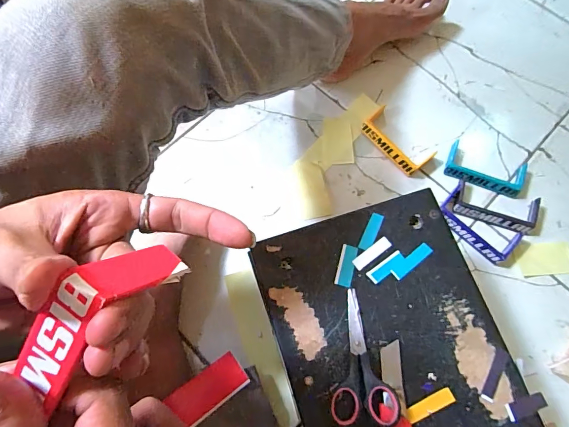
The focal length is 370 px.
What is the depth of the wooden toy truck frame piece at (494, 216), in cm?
52.1
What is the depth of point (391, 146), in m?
0.55
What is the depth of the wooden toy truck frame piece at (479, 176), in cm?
54.0
